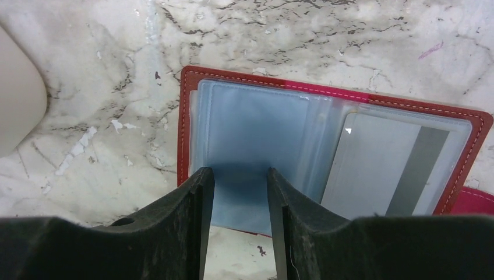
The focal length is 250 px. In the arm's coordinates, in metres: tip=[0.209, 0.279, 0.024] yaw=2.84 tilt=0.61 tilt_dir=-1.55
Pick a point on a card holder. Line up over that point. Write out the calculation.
Card holder: pixel (262, 129)
Where the gripper would land: (243, 168)
Offset right in the picture ≈ 0.012 m
Offset up in the picture ≈ 0.026 m
Picture right, in the arm's axes = (cos(yaw), sin(yaw)) = (cos(2.84), sin(2.84)) = (-0.955, 0.297)
Picture up, in the arm's axes = (-sin(yaw), cos(yaw)) = (-0.297, -0.955)
Move = offset right · picture right + offset up · picture up = 0.012 · (-0.955, 0.297) + 0.026 · (-0.297, -0.955) = (-0.019, -0.021) m
New position = tip + move = (0.209, 0.279) + (-0.019, -0.021) = (0.190, 0.258) m
Distance to move = √((-0.019)² + (-0.021)²) = 0.028 m
Lined up to begin with (within 0.02 m)? 0.028 ≥ 0.02, so no
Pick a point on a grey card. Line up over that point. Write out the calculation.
Grey card: pixel (378, 166)
Where the gripper would land: (243, 168)
Offset right in the picture ≈ 0.078 m
Offset up in the picture ≈ 0.006 m
Picture right, in the arm's axes = (cos(yaw), sin(yaw)) = (cos(2.84), sin(2.84)) = (-0.955, 0.297)
Picture up, in the arm's axes = (-sin(yaw), cos(yaw)) = (-0.297, -0.955)
Move = offset right · picture right + offset up · picture up = 0.078 · (-0.955, 0.297) + 0.006 · (-0.297, -0.955) = (-0.076, 0.017) m
New position = tip + move = (0.209, 0.279) + (-0.076, 0.017) = (0.133, 0.296) m
Distance to move = √((-0.076)² + 0.017²) = 0.078 m
Lined up to begin with (within 0.02 m)? 0.078 ≥ 0.02, so no
